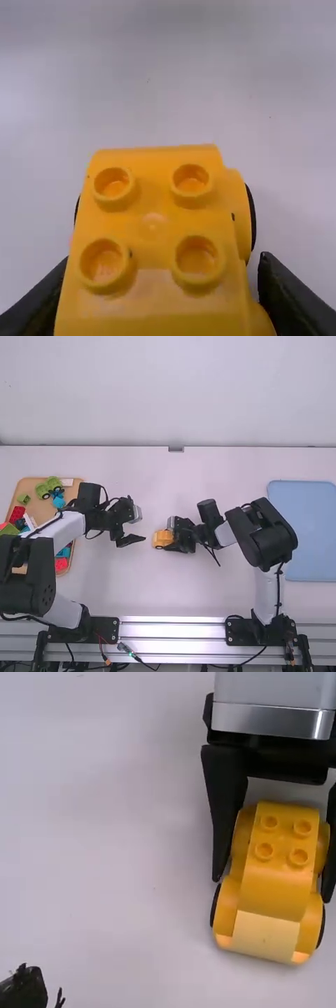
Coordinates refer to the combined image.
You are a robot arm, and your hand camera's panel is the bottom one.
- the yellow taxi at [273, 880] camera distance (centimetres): 16.0
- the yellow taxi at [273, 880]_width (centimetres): 5.0
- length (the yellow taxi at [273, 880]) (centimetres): 8.5
